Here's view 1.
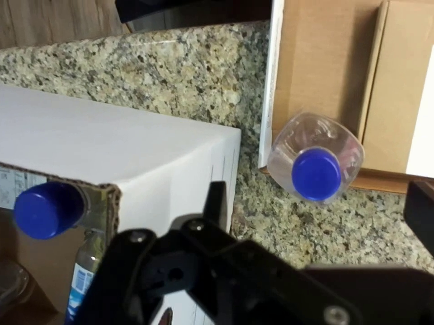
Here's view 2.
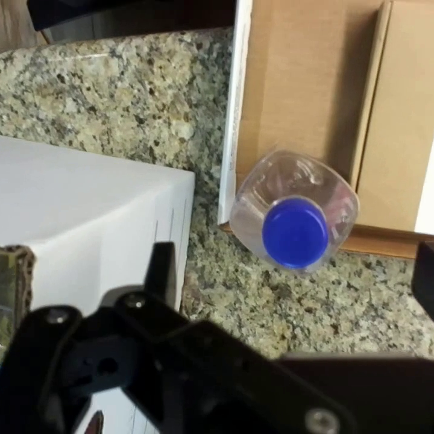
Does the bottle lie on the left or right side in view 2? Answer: right
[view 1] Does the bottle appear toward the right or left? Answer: right
